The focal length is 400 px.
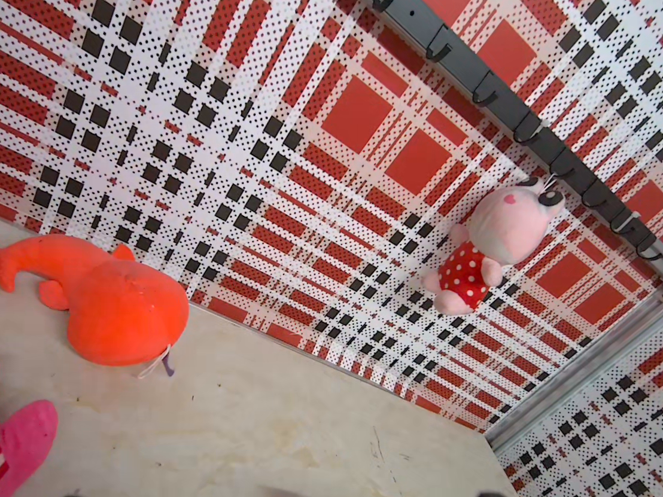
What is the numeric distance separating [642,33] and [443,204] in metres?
0.293

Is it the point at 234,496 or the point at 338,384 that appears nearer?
the point at 234,496

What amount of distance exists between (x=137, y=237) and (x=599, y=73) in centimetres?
66.0

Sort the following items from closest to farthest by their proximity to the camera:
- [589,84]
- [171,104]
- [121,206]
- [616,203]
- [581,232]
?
[171,104] < [121,206] < [589,84] < [616,203] < [581,232]

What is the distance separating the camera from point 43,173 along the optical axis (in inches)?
19.55

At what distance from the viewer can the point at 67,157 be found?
0.495 metres

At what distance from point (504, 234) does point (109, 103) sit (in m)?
0.524

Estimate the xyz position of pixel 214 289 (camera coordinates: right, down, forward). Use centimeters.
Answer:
(-19.4, 6.4, 64.2)

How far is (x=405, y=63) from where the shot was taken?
53.7 centimetres

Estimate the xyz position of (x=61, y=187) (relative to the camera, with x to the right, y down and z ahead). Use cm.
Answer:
(-36.6, -7.7, 51.1)

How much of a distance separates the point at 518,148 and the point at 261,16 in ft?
1.284

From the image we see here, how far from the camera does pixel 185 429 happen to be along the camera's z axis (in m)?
0.413

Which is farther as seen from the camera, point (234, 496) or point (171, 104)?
point (171, 104)

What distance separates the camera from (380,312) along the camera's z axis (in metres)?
0.739

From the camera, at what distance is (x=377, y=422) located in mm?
667

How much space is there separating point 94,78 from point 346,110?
0.309m

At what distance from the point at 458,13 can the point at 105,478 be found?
0.597 metres

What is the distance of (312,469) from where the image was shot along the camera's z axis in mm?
489

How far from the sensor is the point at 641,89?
0.620 meters

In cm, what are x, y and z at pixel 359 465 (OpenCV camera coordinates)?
(3.8, 28.8, 55.6)

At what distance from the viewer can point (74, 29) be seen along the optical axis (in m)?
0.437

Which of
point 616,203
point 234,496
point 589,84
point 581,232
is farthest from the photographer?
point 581,232

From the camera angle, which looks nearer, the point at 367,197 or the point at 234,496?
the point at 234,496
